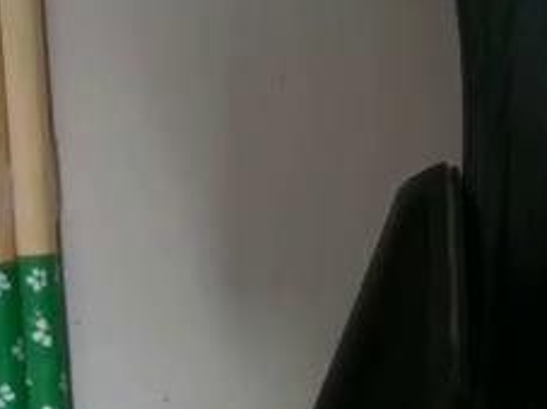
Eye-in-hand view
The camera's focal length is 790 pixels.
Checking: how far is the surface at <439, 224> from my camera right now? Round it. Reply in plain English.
The distance from the camera to the surface at <439, 224> is 4 in.
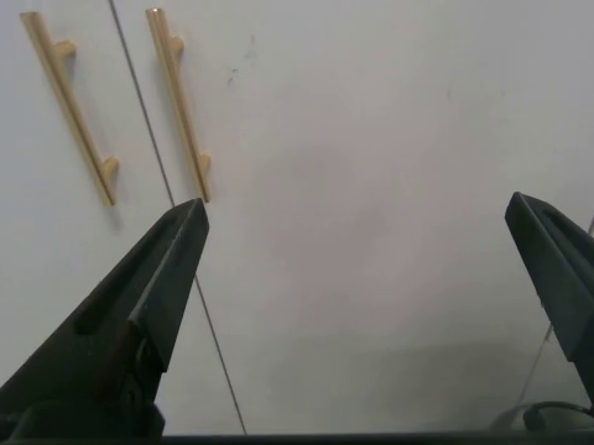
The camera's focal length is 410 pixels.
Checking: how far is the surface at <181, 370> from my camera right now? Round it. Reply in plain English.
The distance from the camera to the surface at <181, 370> is 20 in.
